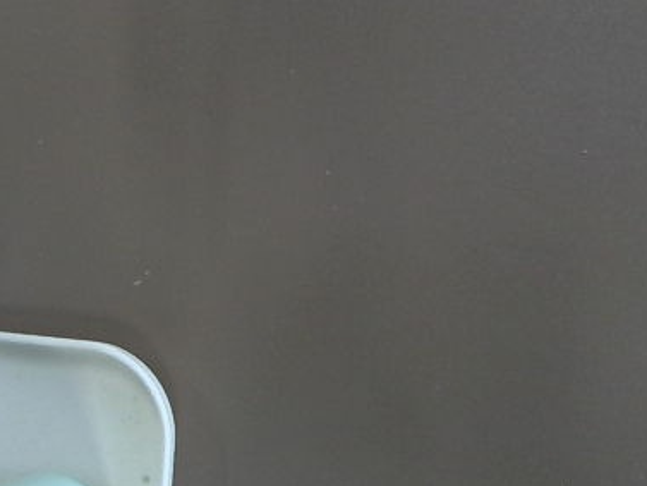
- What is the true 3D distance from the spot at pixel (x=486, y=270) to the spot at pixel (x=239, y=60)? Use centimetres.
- 11.7 centimetres
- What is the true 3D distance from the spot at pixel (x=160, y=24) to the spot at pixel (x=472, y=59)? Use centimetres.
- 11.8 centimetres
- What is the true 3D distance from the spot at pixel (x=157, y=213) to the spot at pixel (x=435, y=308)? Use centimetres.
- 10.9 centimetres
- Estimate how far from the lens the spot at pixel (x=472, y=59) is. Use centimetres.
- 27.2 centimetres
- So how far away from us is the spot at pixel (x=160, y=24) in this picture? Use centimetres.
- 29.7 centimetres
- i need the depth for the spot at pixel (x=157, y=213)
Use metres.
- 0.300 metres
